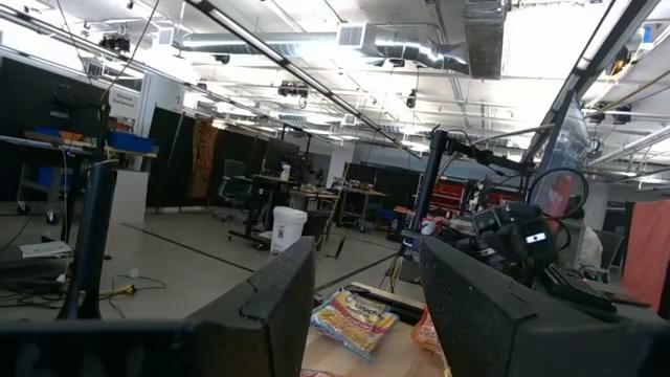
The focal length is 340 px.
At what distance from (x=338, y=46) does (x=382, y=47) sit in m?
0.502

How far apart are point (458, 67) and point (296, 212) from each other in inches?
100.14

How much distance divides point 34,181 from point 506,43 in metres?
4.873

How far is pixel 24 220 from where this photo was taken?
3289 millimetres

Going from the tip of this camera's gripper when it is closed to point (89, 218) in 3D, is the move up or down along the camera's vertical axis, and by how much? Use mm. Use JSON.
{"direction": "down", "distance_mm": 130}

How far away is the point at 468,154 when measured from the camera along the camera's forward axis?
1.287 metres

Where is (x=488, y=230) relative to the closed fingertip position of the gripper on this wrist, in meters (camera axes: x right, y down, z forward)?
(0.252, 0.048, 0.480)

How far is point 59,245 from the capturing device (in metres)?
2.667

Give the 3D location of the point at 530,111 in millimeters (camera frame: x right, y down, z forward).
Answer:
(2794, -1174, 4894)

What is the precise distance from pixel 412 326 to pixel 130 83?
5665 millimetres

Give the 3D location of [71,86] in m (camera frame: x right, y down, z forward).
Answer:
(-2.169, -0.862, 2.730)

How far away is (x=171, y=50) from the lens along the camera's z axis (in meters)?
5.011

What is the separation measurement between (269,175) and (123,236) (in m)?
2.021

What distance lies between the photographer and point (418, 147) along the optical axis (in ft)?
18.596

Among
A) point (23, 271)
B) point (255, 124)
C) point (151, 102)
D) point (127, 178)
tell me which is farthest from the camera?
point (255, 124)

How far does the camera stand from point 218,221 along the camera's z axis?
220.21 inches

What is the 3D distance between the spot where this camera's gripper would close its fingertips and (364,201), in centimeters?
584.6

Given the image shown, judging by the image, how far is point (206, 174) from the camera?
18.381ft

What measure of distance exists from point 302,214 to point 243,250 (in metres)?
0.878

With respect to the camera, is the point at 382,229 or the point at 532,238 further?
the point at 382,229

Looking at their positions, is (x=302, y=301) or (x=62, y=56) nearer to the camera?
(x=302, y=301)

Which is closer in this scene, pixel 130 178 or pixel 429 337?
pixel 429 337

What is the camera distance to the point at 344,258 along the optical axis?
4756 millimetres

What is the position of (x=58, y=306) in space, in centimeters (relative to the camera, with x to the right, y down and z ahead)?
(-185.9, 75.7, 222.7)

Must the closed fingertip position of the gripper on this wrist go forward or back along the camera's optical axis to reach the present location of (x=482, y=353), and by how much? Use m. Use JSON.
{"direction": "back", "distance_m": 0.040}

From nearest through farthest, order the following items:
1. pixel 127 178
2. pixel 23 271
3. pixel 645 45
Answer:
pixel 23 271 → pixel 645 45 → pixel 127 178

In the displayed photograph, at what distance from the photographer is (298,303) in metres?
0.081
